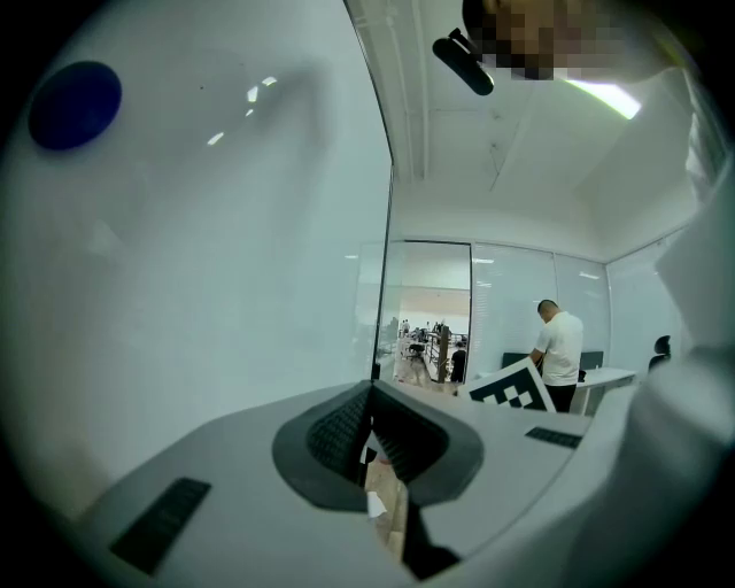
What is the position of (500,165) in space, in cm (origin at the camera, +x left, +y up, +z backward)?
(-183.9, 179.4, -172.0)

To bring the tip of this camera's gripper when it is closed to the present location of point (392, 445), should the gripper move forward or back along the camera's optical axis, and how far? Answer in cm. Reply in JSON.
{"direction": "back", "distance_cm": 3.2}

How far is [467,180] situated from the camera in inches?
83.15

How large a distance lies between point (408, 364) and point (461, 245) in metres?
1.761

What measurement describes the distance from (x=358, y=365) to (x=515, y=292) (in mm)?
2415

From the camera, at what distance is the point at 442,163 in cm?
210.3

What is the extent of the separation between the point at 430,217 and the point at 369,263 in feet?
7.606

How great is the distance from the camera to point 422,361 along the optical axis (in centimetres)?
220.3

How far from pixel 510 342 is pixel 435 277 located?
4.098 feet

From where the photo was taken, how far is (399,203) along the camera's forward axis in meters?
2.319

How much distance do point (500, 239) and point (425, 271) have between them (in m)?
1.128

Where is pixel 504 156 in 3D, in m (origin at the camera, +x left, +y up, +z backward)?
(-1.826, 1.844, -1.573)

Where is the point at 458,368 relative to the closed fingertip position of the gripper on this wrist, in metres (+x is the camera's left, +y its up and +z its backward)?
(-1.125, -0.863, -1.808)

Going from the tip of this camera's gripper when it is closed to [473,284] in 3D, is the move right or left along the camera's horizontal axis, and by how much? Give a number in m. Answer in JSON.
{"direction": "right", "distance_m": 1.300}

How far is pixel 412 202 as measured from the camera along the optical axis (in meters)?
2.273

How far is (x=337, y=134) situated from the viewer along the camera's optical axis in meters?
0.134

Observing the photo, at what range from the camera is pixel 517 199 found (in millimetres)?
1899

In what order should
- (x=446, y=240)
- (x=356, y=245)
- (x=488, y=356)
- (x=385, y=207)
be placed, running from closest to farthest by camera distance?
1. (x=356, y=245)
2. (x=385, y=207)
3. (x=488, y=356)
4. (x=446, y=240)

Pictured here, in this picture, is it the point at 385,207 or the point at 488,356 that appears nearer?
the point at 385,207

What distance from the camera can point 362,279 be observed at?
25.3 cm

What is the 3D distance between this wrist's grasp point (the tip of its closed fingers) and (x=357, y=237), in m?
0.174

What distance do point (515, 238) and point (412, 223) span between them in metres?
1.439

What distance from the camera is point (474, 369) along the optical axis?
1769mm

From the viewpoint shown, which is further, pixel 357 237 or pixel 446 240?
pixel 446 240

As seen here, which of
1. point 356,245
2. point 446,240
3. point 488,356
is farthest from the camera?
point 446,240

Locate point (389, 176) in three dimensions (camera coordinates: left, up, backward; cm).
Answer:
(-6.0, 32.1, -41.3)

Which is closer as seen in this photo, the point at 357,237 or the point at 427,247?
the point at 357,237
